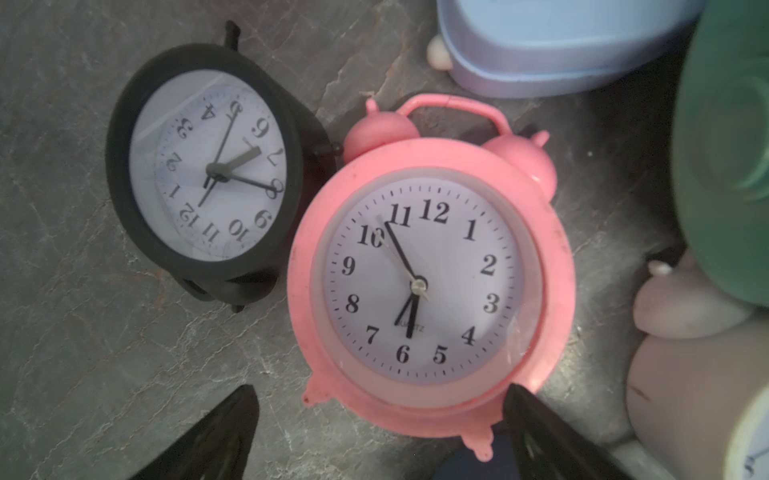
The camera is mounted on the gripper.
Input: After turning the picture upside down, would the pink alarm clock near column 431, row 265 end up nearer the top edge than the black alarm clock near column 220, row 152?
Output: Yes
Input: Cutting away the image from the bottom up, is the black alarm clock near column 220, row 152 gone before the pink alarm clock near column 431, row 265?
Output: No
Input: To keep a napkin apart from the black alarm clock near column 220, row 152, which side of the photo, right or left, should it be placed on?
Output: Right
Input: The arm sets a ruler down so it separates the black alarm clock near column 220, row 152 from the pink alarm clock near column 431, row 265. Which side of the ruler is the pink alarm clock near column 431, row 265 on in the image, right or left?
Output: Right
